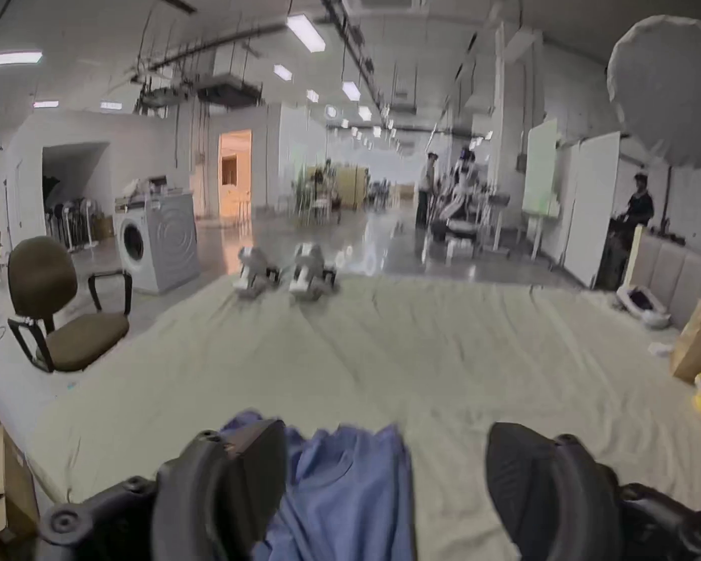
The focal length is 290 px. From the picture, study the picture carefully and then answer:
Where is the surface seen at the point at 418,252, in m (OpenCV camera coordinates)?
(0.902, -0.376, 3.727)

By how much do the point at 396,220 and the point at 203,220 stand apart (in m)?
4.677

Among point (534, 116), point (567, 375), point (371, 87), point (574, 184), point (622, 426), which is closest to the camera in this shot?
point (622, 426)

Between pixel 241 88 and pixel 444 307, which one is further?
pixel 241 88

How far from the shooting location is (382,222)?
5869 mm

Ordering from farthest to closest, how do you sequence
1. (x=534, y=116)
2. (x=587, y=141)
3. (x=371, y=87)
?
(x=371, y=87) → (x=534, y=116) → (x=587, y=141)

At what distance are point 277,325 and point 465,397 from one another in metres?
0.520

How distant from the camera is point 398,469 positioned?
0.325 m

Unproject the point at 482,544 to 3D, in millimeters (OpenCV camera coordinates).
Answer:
(146, 315, 213)

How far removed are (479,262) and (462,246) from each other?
1.035 feet

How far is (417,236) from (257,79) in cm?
597.2

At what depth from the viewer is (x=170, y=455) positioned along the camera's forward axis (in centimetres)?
34.6

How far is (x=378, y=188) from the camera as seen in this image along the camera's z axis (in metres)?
7.080

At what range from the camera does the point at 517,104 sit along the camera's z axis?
471.3 cm

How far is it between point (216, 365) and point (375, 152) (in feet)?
24.639

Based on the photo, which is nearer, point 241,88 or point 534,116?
point 534,116

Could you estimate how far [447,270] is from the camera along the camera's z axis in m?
3.015

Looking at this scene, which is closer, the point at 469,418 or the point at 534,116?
the point at 469,418

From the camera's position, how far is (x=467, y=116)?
6.233 metres

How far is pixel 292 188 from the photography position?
699.6 centimetres

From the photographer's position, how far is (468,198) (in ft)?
13.066

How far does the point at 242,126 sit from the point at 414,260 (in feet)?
20.259

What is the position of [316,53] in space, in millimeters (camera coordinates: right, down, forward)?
(-1029, -5561, 5596)
